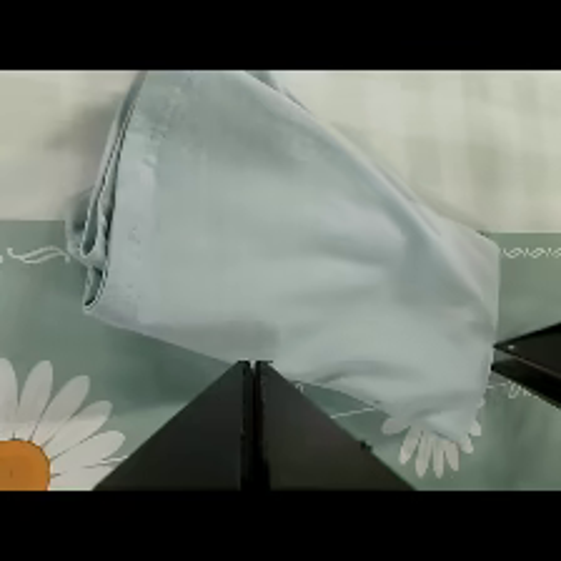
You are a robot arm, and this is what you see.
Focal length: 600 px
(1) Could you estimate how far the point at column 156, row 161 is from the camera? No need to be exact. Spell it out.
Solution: Fourteen inches.
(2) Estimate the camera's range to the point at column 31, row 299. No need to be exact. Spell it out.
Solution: Thirteen inches.
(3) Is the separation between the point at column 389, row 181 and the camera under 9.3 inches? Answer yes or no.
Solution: No.
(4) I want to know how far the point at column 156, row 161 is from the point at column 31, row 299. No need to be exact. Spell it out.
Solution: Four inches.
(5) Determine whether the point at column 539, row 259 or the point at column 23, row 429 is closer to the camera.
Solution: The point at column 23, row 429.
